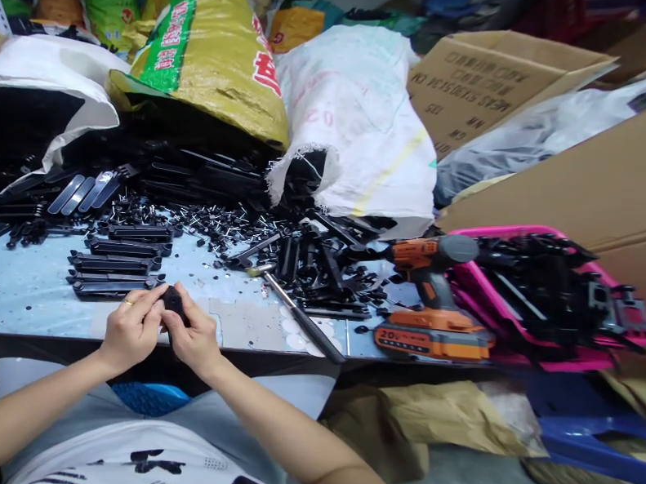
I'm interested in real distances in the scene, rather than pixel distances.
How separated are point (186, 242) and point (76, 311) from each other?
283mm

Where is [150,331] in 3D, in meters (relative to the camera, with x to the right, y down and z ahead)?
(-0.164, 0.130, 0.232)

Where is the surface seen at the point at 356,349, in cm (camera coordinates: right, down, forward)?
(5.6, 25.2, 54.7)

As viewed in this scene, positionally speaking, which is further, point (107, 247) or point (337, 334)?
point (337, 334)

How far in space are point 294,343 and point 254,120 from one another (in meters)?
0.606

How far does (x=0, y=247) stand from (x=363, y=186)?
0.822 m

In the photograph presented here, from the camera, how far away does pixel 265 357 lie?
498 millimetres

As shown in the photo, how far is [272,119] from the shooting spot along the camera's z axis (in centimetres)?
65.8

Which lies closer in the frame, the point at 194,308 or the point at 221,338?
the point at 194,308

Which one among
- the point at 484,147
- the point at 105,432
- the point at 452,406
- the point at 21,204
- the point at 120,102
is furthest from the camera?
the point at 484,147

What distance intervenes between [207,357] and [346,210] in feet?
1.898

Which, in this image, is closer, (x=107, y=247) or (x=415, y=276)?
(x=107, y=247)

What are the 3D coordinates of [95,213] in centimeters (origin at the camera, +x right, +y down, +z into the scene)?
(-43.4, -9.3, 41.5)

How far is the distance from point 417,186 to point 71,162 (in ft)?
2.701

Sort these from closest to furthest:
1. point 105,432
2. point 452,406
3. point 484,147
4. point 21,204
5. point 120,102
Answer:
point 105,432 < point 21,204 < point 120,102 < point 452,406 < point 484,147

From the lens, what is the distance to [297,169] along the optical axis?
80.0 cm

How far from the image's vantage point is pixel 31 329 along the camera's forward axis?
233 mm

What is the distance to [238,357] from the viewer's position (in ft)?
1.543

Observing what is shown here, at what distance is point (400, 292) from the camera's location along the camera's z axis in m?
0.715

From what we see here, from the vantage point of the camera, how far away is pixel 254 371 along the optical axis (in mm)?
496

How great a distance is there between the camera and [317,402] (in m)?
0.534

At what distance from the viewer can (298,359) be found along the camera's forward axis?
53.8 cm

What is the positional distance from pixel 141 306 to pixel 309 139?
1.607ft
